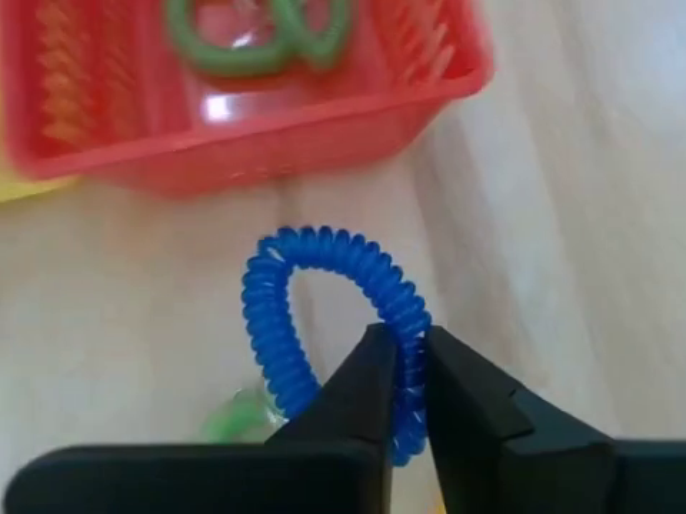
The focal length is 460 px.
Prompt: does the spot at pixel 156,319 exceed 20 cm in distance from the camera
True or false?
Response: False.

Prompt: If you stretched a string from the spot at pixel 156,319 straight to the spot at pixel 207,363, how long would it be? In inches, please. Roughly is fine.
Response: About 1 in apart.

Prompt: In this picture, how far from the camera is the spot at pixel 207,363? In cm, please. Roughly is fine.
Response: About 15 cm.

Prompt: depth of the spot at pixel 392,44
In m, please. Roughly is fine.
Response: It's about 0.17 m away.

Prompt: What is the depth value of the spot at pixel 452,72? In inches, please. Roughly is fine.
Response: About 5 in.

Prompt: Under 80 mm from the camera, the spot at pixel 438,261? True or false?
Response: False.

